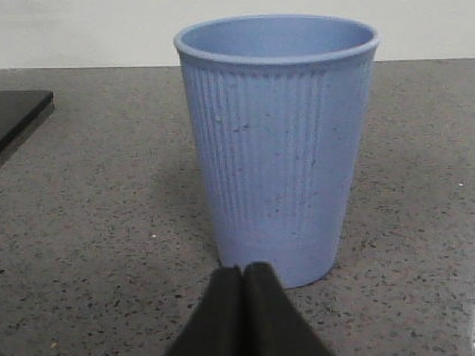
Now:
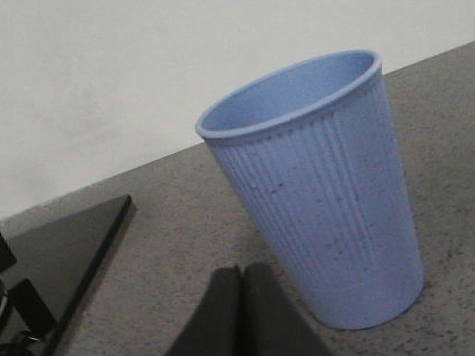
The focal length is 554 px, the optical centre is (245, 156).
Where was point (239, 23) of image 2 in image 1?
out of view
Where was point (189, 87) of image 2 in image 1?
[148, 4]
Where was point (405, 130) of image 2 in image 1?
hidden
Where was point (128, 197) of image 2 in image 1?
[50, 94]
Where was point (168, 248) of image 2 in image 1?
[82, 157]
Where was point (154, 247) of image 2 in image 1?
[67, 152]
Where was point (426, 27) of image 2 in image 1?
[393, 31]
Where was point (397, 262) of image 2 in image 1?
[322, 236]
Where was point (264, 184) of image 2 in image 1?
[228, 120]
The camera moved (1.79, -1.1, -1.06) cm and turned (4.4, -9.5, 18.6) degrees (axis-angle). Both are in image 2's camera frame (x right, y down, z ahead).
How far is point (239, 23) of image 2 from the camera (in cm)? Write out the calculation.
In image 1: out of view, so can't triangulate
Estimated depth ≈ 53.8 cm
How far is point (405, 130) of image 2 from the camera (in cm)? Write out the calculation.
In image 1: hidden, so can't triangulate
Estimated depth ≈ 41.4 cm
